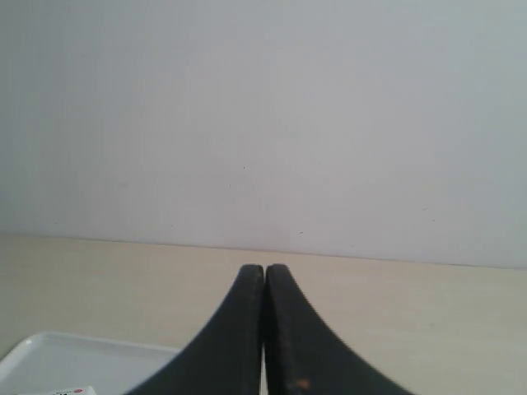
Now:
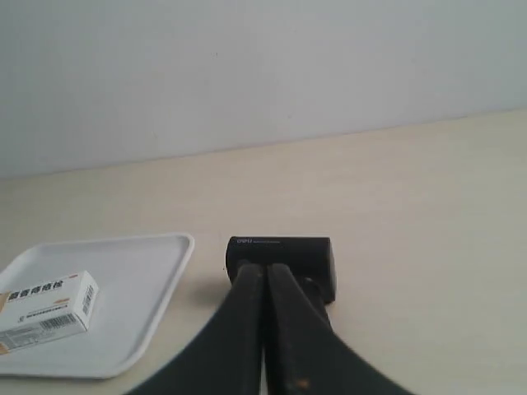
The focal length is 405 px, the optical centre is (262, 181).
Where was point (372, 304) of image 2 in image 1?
out of view
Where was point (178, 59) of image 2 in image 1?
[209, 164]
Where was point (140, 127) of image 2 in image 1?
[160, 213]
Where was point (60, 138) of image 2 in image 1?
[82, 209]
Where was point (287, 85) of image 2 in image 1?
[307, 205]
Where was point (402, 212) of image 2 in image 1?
[403, 371]
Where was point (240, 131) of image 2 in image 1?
[255, 234]
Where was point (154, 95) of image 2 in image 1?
[180, 189]
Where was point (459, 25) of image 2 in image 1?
[475, 186]
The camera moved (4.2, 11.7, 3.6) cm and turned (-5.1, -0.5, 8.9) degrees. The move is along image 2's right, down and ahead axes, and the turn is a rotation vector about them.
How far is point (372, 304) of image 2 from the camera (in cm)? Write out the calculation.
Match in image 1: out of view, so can't triangulate
Depth ≈ 36.7 cm
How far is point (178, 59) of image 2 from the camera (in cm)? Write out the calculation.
Match in image 1: (209, 164)
Lens distortion: small
Corrected for the turn = (209, 164) rotated by (5.1, 0.5, -8.9) degrees = (207, 136)
Disparity in y = 136 - 59 = 77 px
Pixels from centre = 136 - 181 = -45 px
Depth = (focal length × move down - pixels from centre × move ahead) / disparity = (405 × 11.7 - (-45) × 3.6) / 77 = (4738.5 - (-162)) / 77 = 4900.5 / 77 = 63.6 cm
